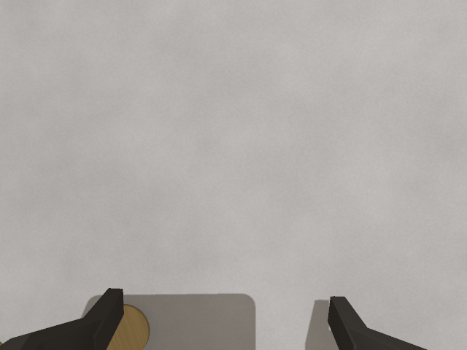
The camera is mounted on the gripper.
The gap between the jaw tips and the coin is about 0.049 m.
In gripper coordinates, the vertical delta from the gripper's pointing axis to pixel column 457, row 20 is 0.105 m up.
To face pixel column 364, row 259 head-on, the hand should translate 0.056 m right and 0.011 m up.
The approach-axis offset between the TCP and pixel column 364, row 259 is 0.015 m.
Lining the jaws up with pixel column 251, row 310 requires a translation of 0.010 m right and 0.012 m down.
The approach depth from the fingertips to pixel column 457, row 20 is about 0.034 m.
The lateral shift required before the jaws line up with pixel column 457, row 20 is 0.091 m right.
